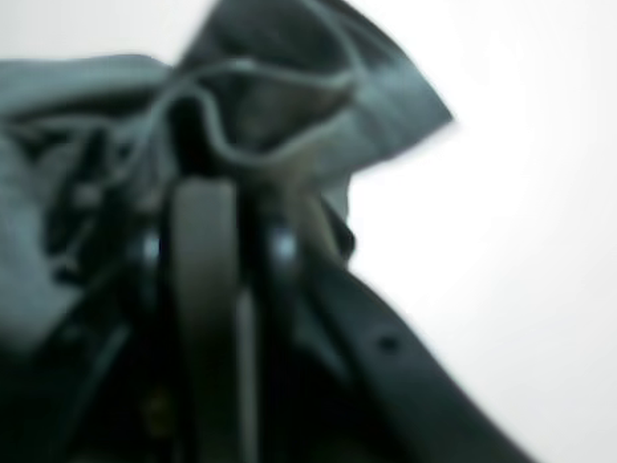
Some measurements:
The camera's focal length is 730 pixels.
(1) Depth estimate for the spot at pixel x=369, y=212, please. I need it in centimetres. A rough figure will do. Return JSON.
Solution: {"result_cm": 35}
(2) Which is the more distant of the spot at pixel x=546, y=271 and the spot at pixel x=97, y=364? Return JSON.
Solution: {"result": "spot at pixel x=546, y=271"}
(3) depth of the spot at pixel x=510, y=77
I need it in centimetres. A rough figure will do. Return JSON.
Solution: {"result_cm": 39}
(4) Depth reading at the spot at pixel x=97, y=47? I need it in centimetres. A rough figure will do. Return JSON.
Solution: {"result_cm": 37}
(5) which is deeper the spot at pixel x=80, y=393 or the spot at pixel x=520, y=236
Return JSON.
Solution: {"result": "spot at pixel x=520, y=236"}
(6) how far away is the spot at pixel x=520, y=236 from the spot at pixel x=546, y=271
I need it in centimetres. A rough figure will do. Return JSON.
Solution: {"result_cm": 2}
(7) Straight-line distance, the spot at pixel x=97, y=47 to the spot at pixel x=80, y=393? I need it in centimetres. A rough figure will do. Return JSON.
Solution: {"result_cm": 33}
(8) Can you estimate how far the spot at pixel x=97, y=364 is from the spot at pixel x=510, y=77? I need it in centimetres. A rough figure will do. Return JSON.
Solution: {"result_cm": 35}
